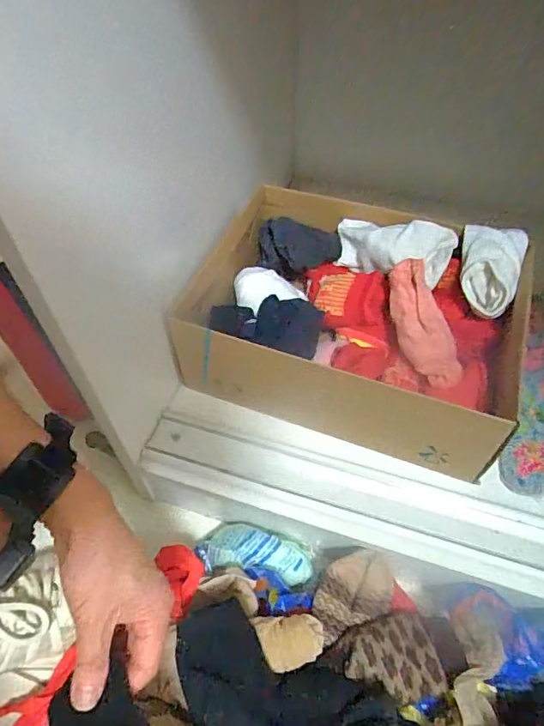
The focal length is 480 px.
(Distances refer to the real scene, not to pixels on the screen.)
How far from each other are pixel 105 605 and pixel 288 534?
0.803ft

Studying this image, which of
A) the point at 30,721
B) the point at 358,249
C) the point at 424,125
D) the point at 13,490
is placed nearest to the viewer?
the point at 13,490

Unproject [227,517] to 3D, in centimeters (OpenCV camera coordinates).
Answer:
(-5.0, 17.6, 54.3)

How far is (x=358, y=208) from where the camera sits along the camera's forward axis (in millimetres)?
590

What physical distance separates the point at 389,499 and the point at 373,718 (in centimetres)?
17.9

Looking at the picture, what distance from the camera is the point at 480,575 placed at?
0.44 meters

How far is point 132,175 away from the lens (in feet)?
1.60

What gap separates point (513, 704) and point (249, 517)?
0.919ft

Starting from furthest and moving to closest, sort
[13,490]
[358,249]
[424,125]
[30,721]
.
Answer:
1. [424,125]
2. [358,249]
3. [30,721]
4. [13,490]

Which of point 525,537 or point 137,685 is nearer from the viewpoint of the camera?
point 137,685

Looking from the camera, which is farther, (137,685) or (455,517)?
(455,517)

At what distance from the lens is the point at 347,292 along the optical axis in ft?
1.79

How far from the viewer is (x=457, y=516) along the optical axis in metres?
0.47

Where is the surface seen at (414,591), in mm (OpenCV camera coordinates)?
(153, 246, 516)

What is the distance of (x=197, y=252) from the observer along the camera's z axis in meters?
0.57

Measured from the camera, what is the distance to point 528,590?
428 millimetres

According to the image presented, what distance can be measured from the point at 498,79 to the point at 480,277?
0.27m

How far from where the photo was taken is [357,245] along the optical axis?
58.4 centimetres

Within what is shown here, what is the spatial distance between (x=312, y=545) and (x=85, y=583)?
27.5cm

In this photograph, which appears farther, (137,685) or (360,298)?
(360,298)

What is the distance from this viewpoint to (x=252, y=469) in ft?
1.62

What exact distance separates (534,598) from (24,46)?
2.056 ft

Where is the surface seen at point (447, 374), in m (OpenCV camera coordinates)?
(0.182, 0.012, 0.496)
